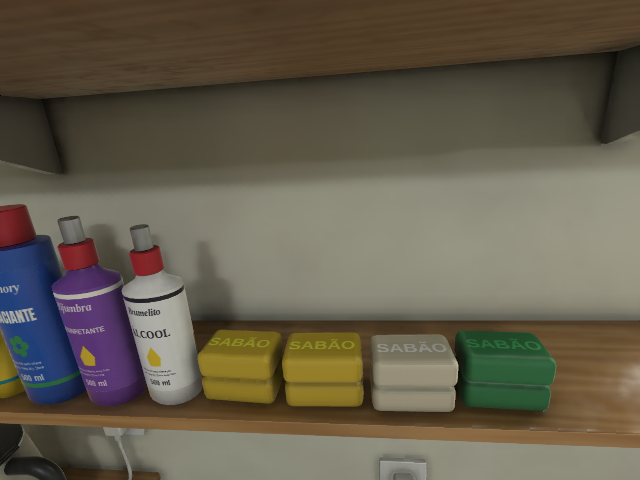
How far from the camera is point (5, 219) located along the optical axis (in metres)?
0.34

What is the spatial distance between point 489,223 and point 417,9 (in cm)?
33.8

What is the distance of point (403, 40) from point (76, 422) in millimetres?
517

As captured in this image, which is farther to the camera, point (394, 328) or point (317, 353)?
point (394, 328)

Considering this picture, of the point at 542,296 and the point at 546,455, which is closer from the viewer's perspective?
the point at 542,296

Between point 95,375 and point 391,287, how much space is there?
0.39 meters

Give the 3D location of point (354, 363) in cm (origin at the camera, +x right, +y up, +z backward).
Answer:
(3.5, -12.6, -34.4)

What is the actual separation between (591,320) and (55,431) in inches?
38.95

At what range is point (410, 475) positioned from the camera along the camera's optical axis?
604 mm

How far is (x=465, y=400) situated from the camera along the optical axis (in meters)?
0.35

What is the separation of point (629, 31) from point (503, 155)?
163mm

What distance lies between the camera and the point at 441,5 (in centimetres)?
19.6

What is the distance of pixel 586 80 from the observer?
1.312 ft

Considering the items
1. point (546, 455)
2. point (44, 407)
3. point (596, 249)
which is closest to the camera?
point (44, 407)

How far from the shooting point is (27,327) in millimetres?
363

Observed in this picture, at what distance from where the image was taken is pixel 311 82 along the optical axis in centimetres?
43.0

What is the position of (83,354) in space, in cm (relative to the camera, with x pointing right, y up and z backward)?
(-25.6, -12.4, -36.5)

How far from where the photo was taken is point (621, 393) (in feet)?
1.18

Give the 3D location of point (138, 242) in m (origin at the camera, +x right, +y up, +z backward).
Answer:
(-0.183, -0.003, -0.339)

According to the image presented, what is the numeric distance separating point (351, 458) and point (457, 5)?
0.69 m

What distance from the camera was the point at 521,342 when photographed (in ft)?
1.16

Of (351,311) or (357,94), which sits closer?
(357,94)

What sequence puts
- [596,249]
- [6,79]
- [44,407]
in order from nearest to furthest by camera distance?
[6,79] → [44,407] → [596,249]
